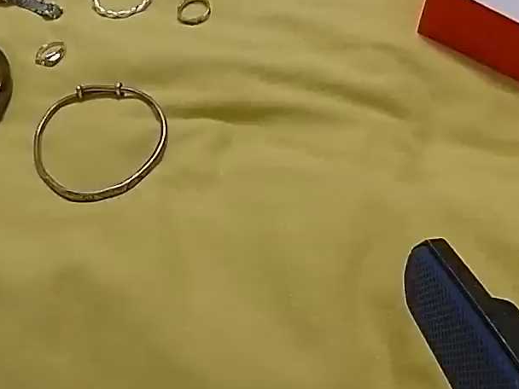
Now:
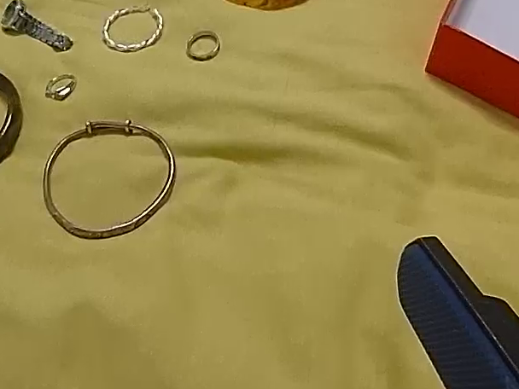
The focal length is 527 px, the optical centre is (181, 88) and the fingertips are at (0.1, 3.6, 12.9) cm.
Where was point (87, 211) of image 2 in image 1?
[78, 174]
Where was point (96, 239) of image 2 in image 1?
[87, 201]
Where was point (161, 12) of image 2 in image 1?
out of view
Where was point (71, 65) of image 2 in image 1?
[60, 32]
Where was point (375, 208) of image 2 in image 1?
[373, 167]
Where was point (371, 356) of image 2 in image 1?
[374, 323]
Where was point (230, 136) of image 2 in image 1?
[223, 97]
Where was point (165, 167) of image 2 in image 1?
[156, 129]
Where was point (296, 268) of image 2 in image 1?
[293, 227]
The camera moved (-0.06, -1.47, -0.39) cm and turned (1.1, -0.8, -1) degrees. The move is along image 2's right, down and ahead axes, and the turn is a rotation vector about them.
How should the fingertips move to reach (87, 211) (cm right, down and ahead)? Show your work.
Match in image 1: (78, 174)
Lens distortion: too large to triangulate
Depth by eye ≈ 25.2 cm
Right of the camera ≈ -4.6 cm
Down from the camera ≈ 6.1 cm
Offset = (right, down, depth) − fingertips = (-4.6, 6.1, 25.2) − (0.1, 3.6, 12.9) = (-4.7, 2.5, 12.3) cm
Between the fingers? no
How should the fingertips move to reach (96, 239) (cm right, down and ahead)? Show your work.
Match in image 1: (87, 201)
Lens distortion: too large to triangulate
Depth by eye ≈ 24.1 cm
Right of the camera ≈ -4.0 cm
Down from the camera ≈ 7.2 cm
Offset = (right, down, depth) − fingertips = (-4.0, 7.2, 24.1) − (0.1, 3.6, 12.9) = (-4.1, 3.6, 11.2) cm
Between the fingers? no
